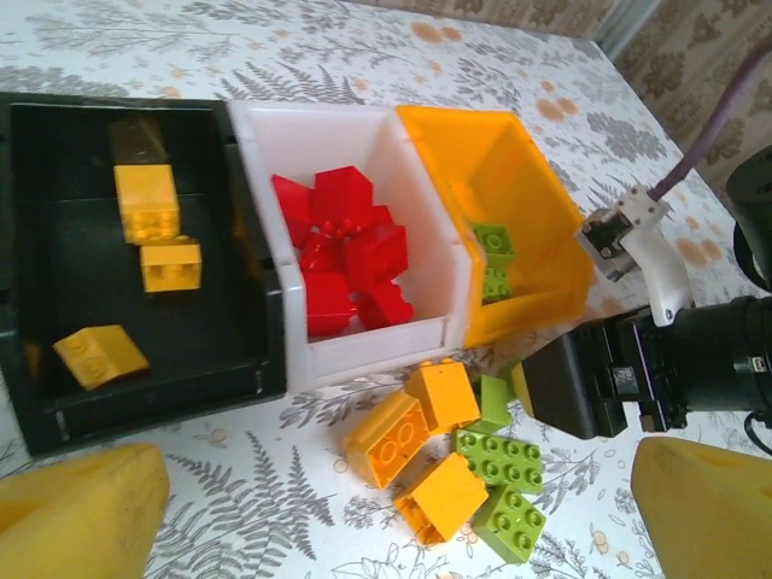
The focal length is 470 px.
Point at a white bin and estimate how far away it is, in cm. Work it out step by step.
Position in the image: (296, 141)
Edge pixels: (333, 105), (389, 369)
Span in the image = sqrt((389 - 333)^2 + (369 - 105)^2) = 270 px
Real span ≈ 18.4 cm
Depth = focal length * real span / span in the image = 470 * 18.4 / 270 = 32.0 cm
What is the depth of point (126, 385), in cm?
22.3
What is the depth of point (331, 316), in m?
0.294
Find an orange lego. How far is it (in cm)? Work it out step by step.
Position in the image: (387, 439)
Edge pixels: (357, 472), (419, 401)
Span in the image = sqrt((419 - 357)^2 + (472 - 401)^2) = 94 px
Real span ≈ 5.4 cm
Depth = focal length * real span / span in the image = 470 * 5.4 / 94 = 27.0 cm
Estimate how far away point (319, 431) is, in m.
0.288
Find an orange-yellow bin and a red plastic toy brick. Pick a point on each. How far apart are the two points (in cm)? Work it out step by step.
Orange-yellow bin: at (491, 175), depth ≈ 42.7 cm
Red plastic toy brick: at (376, 253), depth ≈ 30.6 cm
Offset in the image plane ≈ 12.9 cm
Depth offset = 42.7 - 30.6 = 12.1 cm
Total distance = sqrt(offset in the image plane^2 + depth offset^2) = sqrt(12.9^2 + 12.1^2) = 17.7 cm
